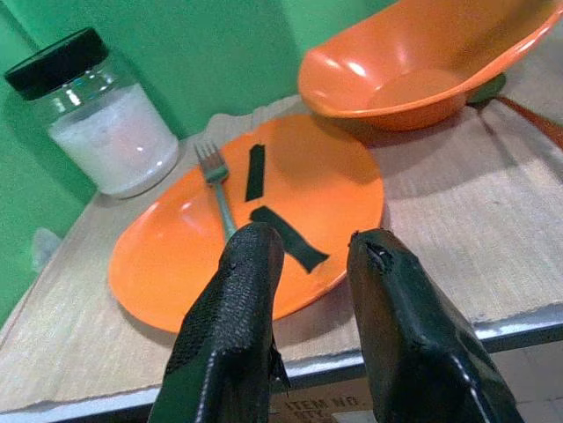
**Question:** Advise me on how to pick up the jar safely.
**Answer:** Grip it firmly around its sides rather than by the lid, and keep it upright.

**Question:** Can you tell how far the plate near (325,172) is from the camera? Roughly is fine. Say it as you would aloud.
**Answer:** two hundred eighty-six millimetres

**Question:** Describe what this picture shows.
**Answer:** Two dark gripper fingers reach toward an orange plate holding a fork and two dark strips, with an orange bowl and a black-lidded jar of white contents nearby against a green backdrop.

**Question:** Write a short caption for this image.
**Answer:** Gripper over an orange plate with a fork

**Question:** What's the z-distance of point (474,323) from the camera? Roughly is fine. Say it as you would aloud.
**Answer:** one hundred seventy millimetres

